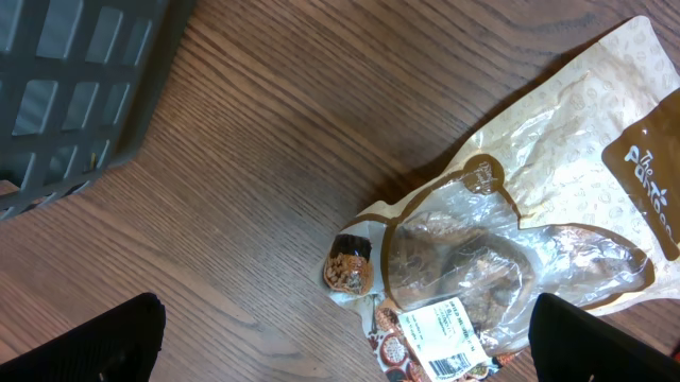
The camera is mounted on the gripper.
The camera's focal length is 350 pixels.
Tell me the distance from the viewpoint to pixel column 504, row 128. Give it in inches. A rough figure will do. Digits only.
7

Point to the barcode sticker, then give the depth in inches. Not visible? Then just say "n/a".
column 446, row 339, 8 inches

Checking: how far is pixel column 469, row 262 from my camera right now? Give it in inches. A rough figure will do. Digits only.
8

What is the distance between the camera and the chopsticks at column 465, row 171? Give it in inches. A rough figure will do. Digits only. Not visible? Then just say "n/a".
n/a

